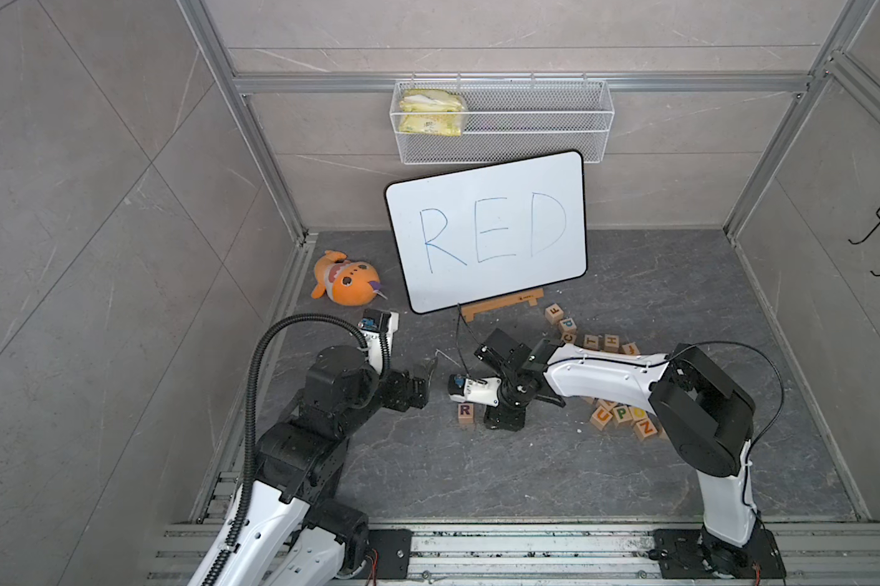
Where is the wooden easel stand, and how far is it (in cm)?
(532, 297), 104.0 cm
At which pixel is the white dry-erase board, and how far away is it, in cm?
(471, 235), 95.3 cm
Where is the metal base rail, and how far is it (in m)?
(404, 563), 0.745 m
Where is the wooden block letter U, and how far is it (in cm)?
(601, 417), 87.5 cm
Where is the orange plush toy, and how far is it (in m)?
(350, 283), 1.012 m
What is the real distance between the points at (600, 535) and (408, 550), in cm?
32.7
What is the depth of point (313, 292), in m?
1.07
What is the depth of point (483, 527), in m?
0.78
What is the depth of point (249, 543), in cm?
44.7
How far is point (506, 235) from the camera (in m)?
0.98
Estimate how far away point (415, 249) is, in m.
0.94
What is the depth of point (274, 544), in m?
0.47
